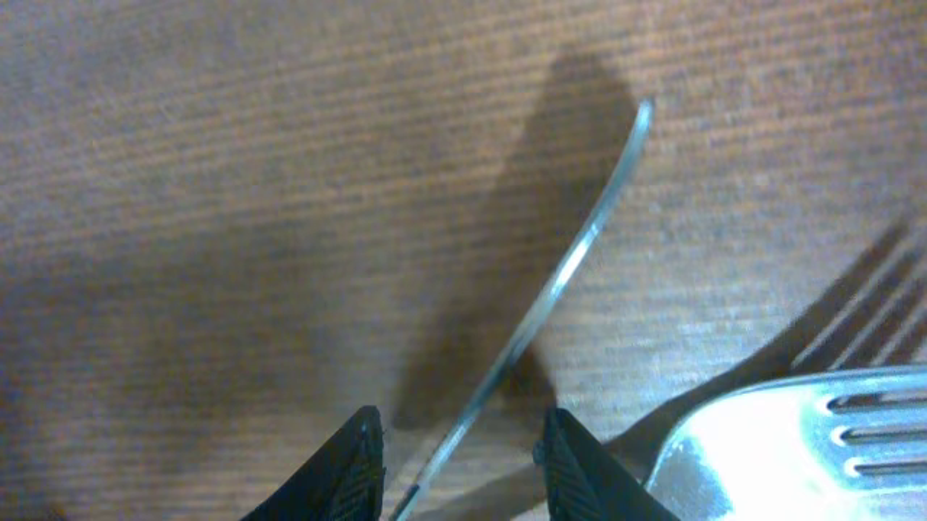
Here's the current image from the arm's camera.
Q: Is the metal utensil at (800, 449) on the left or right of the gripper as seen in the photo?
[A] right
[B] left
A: A
